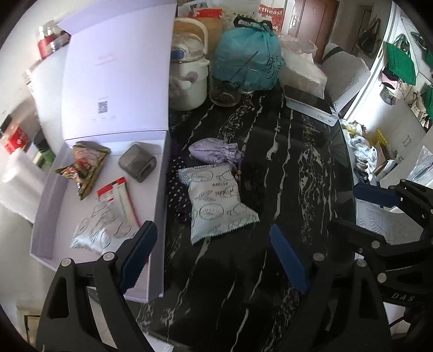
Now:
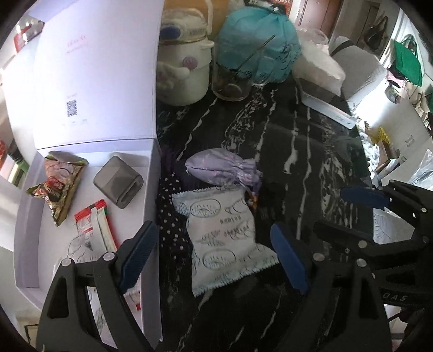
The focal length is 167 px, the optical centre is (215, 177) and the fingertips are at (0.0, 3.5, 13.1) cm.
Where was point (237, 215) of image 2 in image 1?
[225, 181]
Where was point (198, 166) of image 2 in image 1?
[197, 148]
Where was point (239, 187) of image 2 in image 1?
[227, 164]
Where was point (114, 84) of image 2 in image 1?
[139, 91]
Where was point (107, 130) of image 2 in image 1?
[131, 124]
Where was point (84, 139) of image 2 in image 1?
[110, 131]
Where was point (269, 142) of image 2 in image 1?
[255, 137]
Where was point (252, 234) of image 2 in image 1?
[236, 195]
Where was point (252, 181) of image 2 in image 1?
[235, 157]
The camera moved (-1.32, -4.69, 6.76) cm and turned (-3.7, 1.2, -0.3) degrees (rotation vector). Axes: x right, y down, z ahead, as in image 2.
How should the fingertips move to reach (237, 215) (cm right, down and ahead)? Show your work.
In image 1: (225, 181)
Lens distortion: small
Without the rotation = (225, 181) rotated by (3.7, -1.2, 0.3) degrees = (222, 170)
Parallax in y = 170 - 215 = -45 px
Pixels from centre = 170 - 177 = -7 px
Depth = (focal length * move down - pixels from centre * move ahead) / parallax = (167 * (-4.69) - (-7) * 6.76) / (-45) = (-783.23 - (-47.32)) / (-45) = -735.91 / (-45) = 16.4 cm
Right of the camera = (x - centre x) * depth / focal length = (237 - 215) * 16.4 / 167 = 2.2 cm
Down from the camera = (y - centre y) * depth / focal length = (215 - 177) * 16.4 / 167 = 3.7 cm
Offset = (right, down, depth) - fingertips = (2.2, 3.7, 16.4) - (0.0, 3.5, 13.1) = (2.2, 0.2, 3.3) cm
Is that point where the fingertips would close? no
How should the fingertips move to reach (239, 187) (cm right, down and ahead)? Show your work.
In image 1: (227, 164)
Lens distortion: small
Without the rotation = (227, 164) rotated by (3.7, -1.2, 0.3) degrees = (224, 153)
Parallax in y = 153 - 187 = -34 px
Pixels from centre = 153 - 177 = -24 px
Depth = (focal length * move down - pixels from centre * move ahead) / parallax = (167 * (-4.69) - (-24) * 6.76) / (-34) = (-783.23 - (-162.24)) / (-34) = -620.99 / (-34) = 18.3 cm
Right of the camera = (x - centre x) * depth / focal length = (239 - 215) * 18.3 / 167 = 2.6 cm
Down from the camera = (y - centre y) * depth / focal length = (187 - 177) * 18.3 / 167 = 1.1 cm
Offset = (right, down, depth) - fingertips = (2.6, 1.1, 18.3) - (0.0, 3.5, 13.1) = (2.6, -2.4, 5.2) cm
Is that point where the fingertips would close? no
